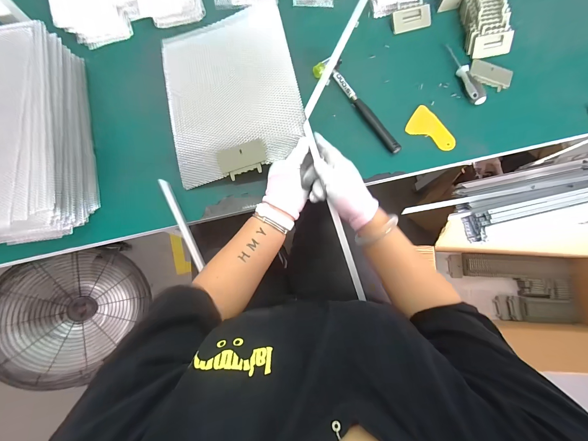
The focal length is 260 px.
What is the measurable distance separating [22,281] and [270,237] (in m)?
0.871

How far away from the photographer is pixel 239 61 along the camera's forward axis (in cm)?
50.0

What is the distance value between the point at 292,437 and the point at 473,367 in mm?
194

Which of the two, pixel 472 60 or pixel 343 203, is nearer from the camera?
pixel 343 203

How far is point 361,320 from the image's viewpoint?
32.1 centimetres

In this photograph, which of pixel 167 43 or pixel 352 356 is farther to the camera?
pixel 167 43

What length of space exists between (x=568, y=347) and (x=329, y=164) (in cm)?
111.2

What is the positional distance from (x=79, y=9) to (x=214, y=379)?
71.6 cm

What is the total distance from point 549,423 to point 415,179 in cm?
115.8

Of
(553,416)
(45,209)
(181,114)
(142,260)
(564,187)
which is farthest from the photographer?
(142,260)

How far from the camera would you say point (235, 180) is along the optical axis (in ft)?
1.551

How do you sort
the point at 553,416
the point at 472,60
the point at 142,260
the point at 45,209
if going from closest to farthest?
the point at 553,416 < the point at 45,209 < the point at 472,60 < the point at 142,260

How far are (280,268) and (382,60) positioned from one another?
1.739 feet

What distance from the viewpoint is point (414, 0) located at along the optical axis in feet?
1.841

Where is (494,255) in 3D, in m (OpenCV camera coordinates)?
(0.789, 0.136, 1.031)

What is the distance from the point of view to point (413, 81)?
554 mm

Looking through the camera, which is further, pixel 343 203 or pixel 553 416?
pixel 343 203

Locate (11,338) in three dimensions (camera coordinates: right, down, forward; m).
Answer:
(-0.813, 0.341, 0.756)

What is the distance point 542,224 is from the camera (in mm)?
913

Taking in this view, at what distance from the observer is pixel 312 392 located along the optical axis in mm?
234

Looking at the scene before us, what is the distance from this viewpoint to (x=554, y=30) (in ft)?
1.983

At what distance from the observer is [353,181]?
0.427 m

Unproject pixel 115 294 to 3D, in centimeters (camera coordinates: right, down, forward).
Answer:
(-64.1, 26.4, 94.3)
